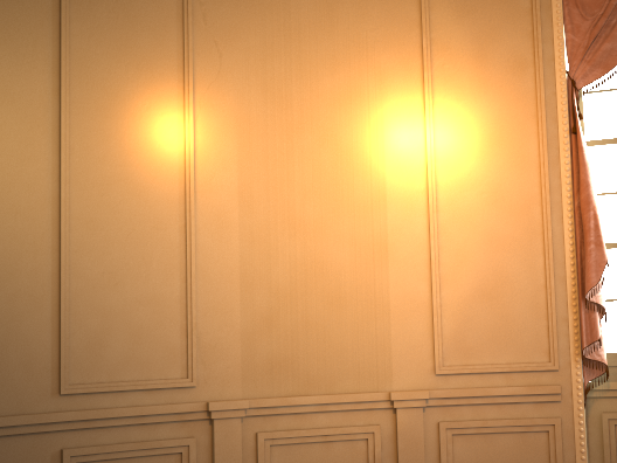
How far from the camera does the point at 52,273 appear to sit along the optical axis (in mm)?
5310

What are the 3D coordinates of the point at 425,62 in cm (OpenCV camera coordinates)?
(68, -99, 600)

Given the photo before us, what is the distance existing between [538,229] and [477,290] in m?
0.49

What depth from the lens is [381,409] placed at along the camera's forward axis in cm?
581

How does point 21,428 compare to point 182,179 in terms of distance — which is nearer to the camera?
point 21,428

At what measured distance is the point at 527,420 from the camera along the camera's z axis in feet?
18.8

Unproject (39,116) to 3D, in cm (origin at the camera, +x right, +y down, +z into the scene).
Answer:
(-134, -58, 536)

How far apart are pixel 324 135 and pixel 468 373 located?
5.20 feet

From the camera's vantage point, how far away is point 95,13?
5574 mm

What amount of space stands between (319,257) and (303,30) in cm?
131

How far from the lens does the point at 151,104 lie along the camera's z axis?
223 inches

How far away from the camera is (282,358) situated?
5753mm

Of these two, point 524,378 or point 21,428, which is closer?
point 21,428

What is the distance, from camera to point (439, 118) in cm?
598

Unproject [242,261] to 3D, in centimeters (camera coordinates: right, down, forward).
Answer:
(-36, 16, 575)

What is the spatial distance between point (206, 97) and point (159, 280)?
3.40ft

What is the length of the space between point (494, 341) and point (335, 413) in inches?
38.6

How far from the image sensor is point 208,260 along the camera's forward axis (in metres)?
5.70

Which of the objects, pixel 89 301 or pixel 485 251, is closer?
pixel 89 301

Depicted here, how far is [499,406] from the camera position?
5.79m

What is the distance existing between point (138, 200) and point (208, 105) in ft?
2.18
